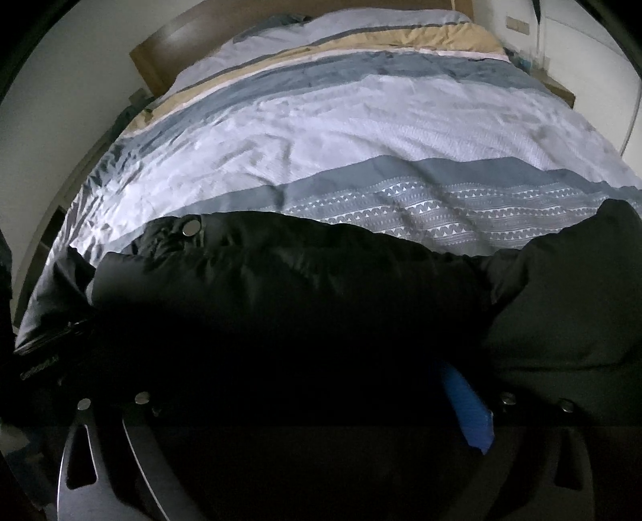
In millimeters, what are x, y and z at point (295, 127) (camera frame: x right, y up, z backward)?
(-47, 215, -315)

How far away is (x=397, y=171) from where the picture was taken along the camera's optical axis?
215 millimetres

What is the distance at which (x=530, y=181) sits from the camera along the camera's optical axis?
176mm

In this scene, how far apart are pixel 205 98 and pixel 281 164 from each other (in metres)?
0.652

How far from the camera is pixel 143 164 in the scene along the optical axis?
0.447 m

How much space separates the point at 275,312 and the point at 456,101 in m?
0.396

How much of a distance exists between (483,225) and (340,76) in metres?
0.466

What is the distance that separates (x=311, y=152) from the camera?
0.272 m

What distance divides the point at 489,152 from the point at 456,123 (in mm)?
71

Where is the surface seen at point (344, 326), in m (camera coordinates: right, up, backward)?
(0.007, -0.023, -0.103)

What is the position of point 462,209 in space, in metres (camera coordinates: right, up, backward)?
(0.114, 0.054, -0.181)

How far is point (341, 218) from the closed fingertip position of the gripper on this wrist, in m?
0.115

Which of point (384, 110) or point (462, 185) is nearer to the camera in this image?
point (462, 185)

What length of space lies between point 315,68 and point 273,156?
427mm

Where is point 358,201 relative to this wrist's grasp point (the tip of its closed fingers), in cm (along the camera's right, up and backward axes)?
(2.7, 10.0, -8.2)

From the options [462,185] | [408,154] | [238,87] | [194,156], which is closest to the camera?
[462,185]

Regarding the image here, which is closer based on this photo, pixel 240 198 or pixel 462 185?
pixel 462 185

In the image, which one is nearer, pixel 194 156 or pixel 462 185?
pixel 462 185

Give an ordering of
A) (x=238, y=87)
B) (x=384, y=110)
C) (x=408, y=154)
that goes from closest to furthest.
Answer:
(x=408, y=154), (x=384, y=110), (x=238, y=87)

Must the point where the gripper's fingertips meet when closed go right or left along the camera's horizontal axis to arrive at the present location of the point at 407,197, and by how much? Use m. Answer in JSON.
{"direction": "right", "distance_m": 0.068}

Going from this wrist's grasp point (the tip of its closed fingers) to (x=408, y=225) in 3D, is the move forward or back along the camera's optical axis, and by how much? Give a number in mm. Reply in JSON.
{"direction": "forward", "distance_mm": 56}

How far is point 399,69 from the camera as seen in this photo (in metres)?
0.385

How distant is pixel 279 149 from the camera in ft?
0.964

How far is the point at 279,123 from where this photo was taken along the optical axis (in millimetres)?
335

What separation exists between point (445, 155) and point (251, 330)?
0.806ft

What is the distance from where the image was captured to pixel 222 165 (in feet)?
1.022

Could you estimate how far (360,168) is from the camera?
0.232 metres
